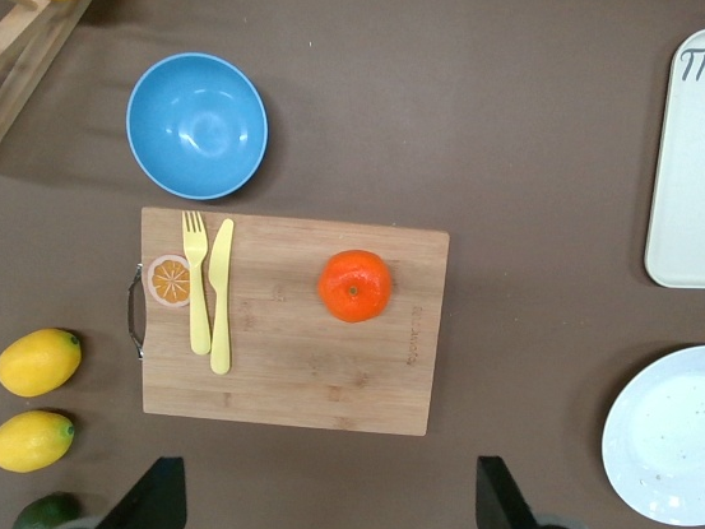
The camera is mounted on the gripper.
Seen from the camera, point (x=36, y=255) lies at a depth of 55.6 centimetres.
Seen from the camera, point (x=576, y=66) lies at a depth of 50.9 centimetres.
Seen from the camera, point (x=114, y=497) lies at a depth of 60.1 centimetres.
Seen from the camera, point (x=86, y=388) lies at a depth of 58.0 centimetres.
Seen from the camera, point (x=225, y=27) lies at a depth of 51.2 centimetres.
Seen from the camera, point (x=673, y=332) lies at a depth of 55.1 centimetres.
